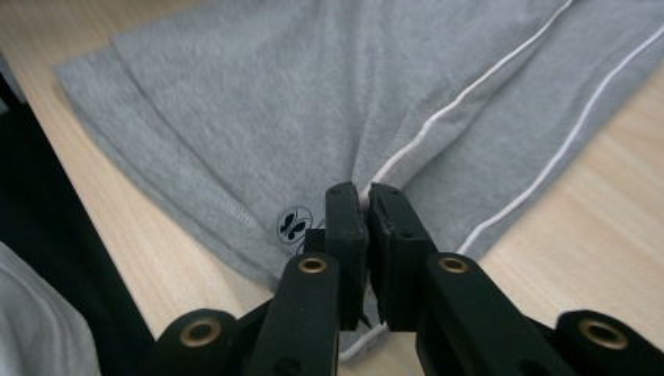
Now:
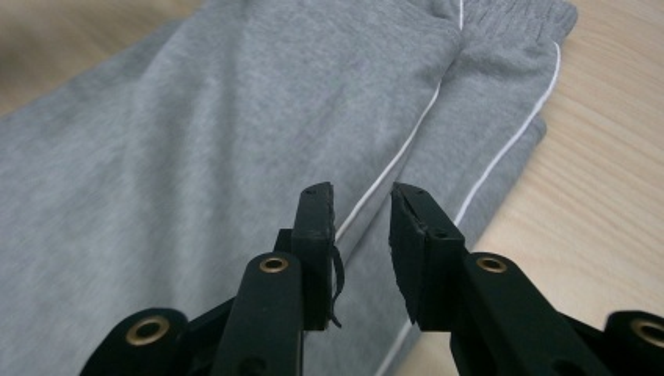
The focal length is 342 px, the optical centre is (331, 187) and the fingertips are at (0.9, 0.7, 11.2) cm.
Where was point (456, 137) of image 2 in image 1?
[591, 39]
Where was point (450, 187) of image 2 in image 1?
[584, 78]
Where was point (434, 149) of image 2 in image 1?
[571, 46]
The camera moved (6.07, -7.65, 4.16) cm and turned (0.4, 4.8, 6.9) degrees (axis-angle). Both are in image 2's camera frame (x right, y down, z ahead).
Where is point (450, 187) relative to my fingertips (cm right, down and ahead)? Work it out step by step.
Match in image 1: (584, 78)
Lens distortion: small
With the camera's turn undone = (584, 78) rotated by (-0.4, -4.8, -6.9) degrees = (528, 60)
Disparity in y = 60 - 187 = -127 px
Pixels from centre = 60 - 187 = -127 px
Depth = (focal length * move down - pixels from centre * move ahead) / disparity = (342 * (-7.65) - (-127) * 4.16) / (-127) = (-2616.3 - (-528.32)) / (-127) = -2087.98 / (-127) = 16.4 cm
Right of the camera = (x - centre x) * depth / focal length = (450 - 331) * 16.4 / 342 = 5.7 cm
Down from the camera = (y - centre y) * depth / focal length = (187 - 187) * 16.4 / 342 = 0.0 cm
From the fingertips = (right, down, depth) - fingertips = (5.7, 0.0, 16.4) - (0.9, 0.7, 11.2) = (4.8, -0.7, 5.2) cm
Is that point where the fingertips would close? no
